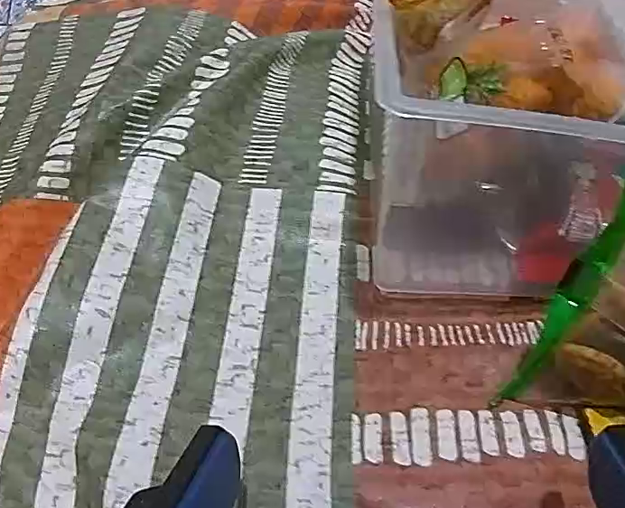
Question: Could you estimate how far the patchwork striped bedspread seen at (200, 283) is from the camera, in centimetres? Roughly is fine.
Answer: 18 cm.

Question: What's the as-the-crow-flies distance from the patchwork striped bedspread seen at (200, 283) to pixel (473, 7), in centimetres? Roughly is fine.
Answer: Around 13 cm.

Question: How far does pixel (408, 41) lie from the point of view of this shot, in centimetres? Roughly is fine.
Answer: Looks like 18 cm.

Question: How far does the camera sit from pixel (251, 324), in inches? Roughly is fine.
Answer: Estimated at 7 in.

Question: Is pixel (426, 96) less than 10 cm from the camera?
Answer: no

